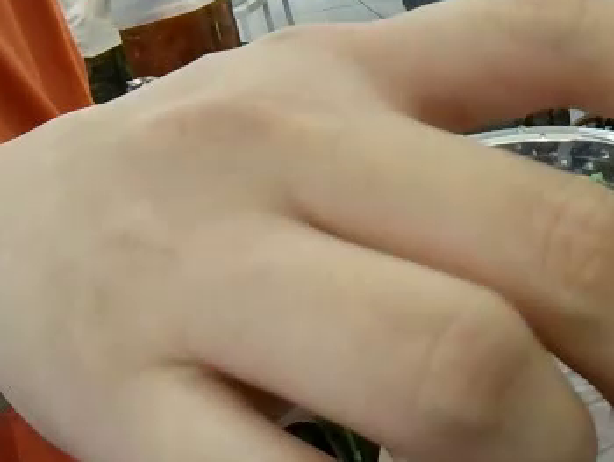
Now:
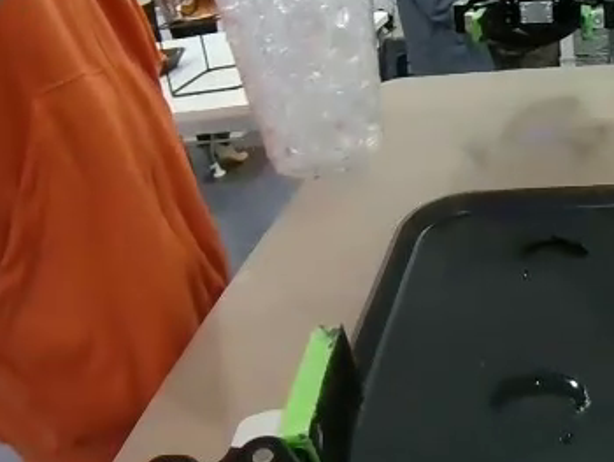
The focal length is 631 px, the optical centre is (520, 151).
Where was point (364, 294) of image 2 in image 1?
out of view
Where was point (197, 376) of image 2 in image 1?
out of view
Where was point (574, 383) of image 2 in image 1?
out of view
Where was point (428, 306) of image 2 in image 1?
out of view
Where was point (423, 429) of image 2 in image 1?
out of view
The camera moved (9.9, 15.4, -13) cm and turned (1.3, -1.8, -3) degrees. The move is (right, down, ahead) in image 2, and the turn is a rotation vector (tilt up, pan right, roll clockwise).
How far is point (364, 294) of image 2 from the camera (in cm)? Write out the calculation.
Same point in image 1: out of view, so can't triangulate
Estimated depth ≈ 44.2 cm
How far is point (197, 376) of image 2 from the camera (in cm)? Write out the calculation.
Same point in image 1: out of view, so can't triangulate
Estimated depth ≈ 35.8 cm
